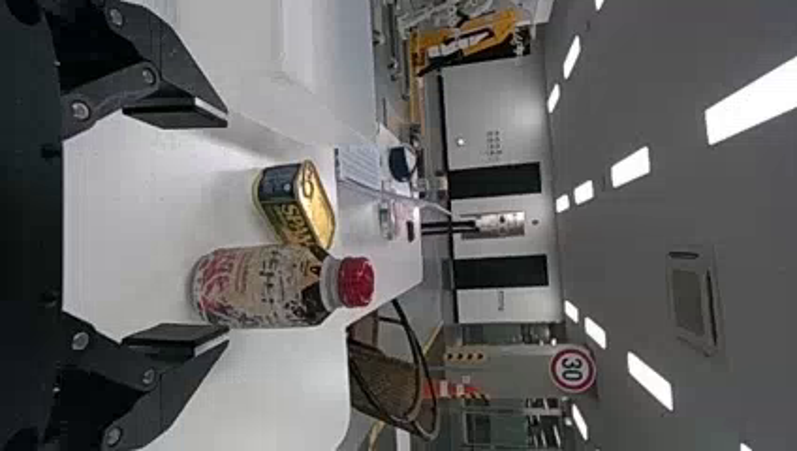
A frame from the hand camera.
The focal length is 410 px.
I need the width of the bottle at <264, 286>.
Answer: 0.059 meters
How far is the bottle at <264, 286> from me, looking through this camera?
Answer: 0.289 meters
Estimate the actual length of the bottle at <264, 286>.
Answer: 0.134 meters
